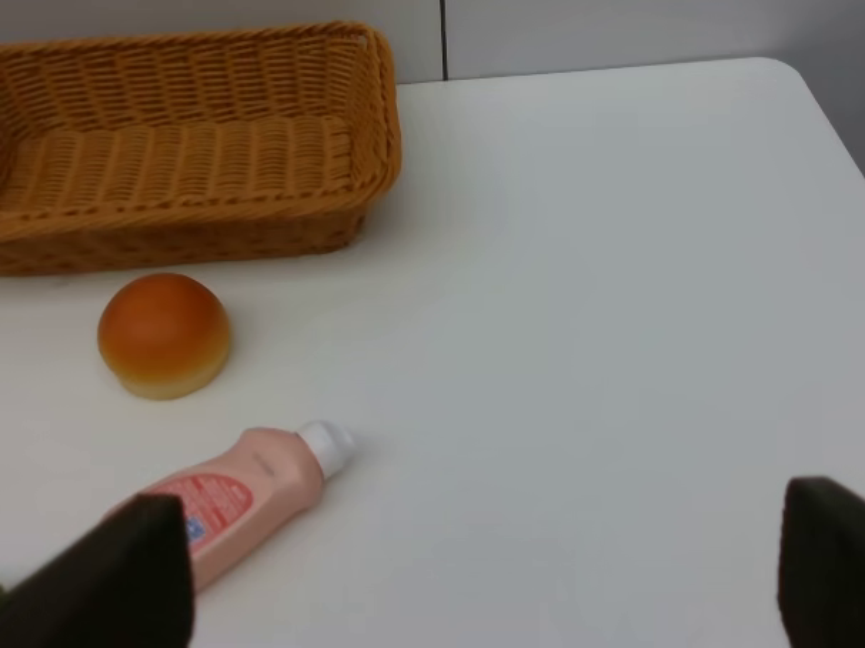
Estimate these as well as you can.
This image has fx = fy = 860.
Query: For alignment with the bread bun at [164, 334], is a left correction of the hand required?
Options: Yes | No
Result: Yes
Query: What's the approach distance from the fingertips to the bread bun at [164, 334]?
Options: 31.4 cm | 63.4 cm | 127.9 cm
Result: 31.4 cm
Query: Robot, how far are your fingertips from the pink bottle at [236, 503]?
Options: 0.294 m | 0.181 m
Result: 0.294 m
